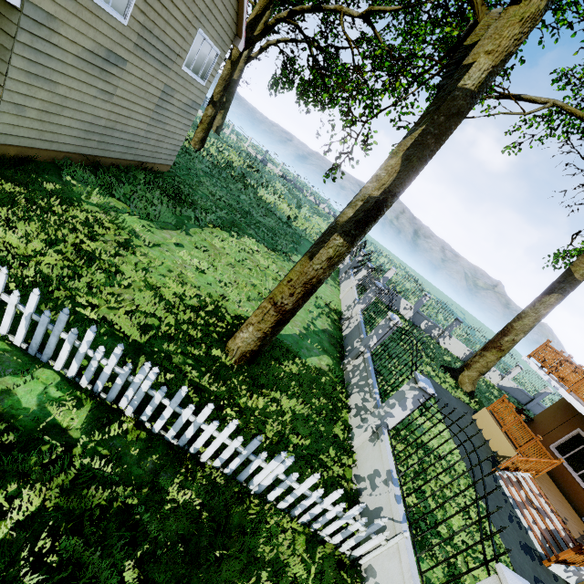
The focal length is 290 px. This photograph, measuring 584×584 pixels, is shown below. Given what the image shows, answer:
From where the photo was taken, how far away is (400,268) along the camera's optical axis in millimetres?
48719

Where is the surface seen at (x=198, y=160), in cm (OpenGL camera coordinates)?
(-638, 900, -1992)

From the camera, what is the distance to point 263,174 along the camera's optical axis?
32844 mm

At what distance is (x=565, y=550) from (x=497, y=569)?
8418mm

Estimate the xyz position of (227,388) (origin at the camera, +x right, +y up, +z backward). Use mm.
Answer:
(-1228, -1838, -5574)

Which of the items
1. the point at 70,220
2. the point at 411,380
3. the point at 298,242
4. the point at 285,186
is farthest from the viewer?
the point at 285,186

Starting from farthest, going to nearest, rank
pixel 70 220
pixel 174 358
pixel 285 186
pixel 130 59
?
pixel 285 186
pixel 130 59
pixel 70 220
pixel 174 358

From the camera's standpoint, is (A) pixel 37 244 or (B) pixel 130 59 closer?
(A) pixel 37 244

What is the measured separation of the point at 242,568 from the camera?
3.77m

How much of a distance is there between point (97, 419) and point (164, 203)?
8.87 meters

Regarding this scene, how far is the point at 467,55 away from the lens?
16.3 feet

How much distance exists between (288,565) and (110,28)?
1187 cm

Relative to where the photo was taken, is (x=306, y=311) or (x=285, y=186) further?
(x=285, y=186)

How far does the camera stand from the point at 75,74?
734 cm

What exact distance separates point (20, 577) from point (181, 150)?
21.1 meters

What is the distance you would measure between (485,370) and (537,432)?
12.0ft

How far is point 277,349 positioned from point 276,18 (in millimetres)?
20432

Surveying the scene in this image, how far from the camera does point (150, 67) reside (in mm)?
9258

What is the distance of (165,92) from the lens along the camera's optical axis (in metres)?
10.6

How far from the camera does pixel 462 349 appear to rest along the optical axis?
2264 centimetres

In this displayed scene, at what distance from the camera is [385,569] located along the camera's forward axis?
4.26 metres

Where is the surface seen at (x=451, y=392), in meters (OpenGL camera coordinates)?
(8.32, -5.27, -15.26)

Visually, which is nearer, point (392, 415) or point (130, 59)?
point (392, 415)
